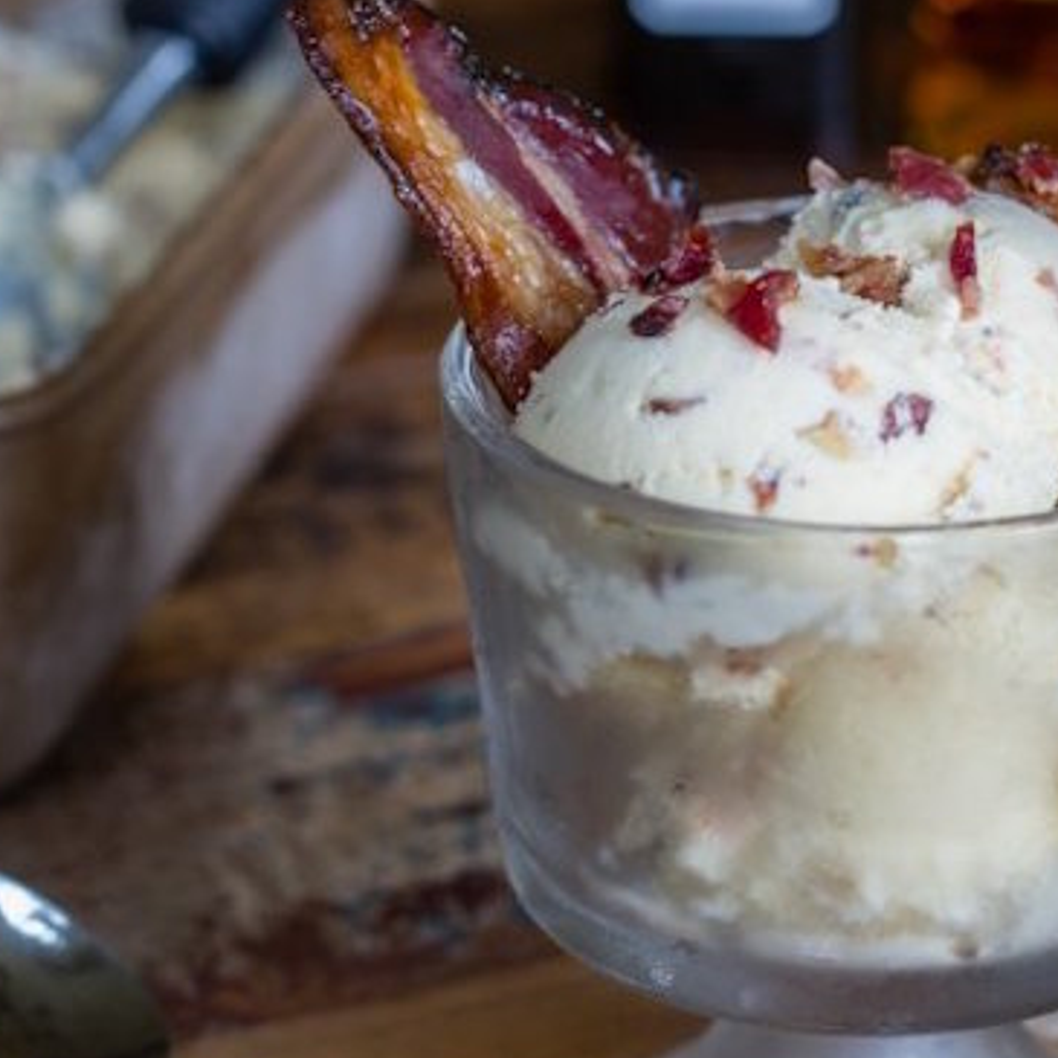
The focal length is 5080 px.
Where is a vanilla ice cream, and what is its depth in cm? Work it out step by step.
Position in the image: (865, 630)
Opposite edges: (818, 960), (888, 189)
Size in the image = √((888 − 818)² + (960 − 189)²) = 774 px
Physical size ≈ 7.7 cm
Distance from the camera = focal length × physical size ÷ size in the image = 5080 × 7.7 ÷ 774 = 50.5 cm
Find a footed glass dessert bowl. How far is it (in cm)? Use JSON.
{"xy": [879, 833], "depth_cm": 49.9}
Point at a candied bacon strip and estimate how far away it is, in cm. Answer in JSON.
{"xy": [494, 172], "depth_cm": 53.5}
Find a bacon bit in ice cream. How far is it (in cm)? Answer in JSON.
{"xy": [1039, 181], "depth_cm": 53.4}
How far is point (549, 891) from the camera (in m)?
0.53
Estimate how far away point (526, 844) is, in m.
0.53
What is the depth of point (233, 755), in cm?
64.9
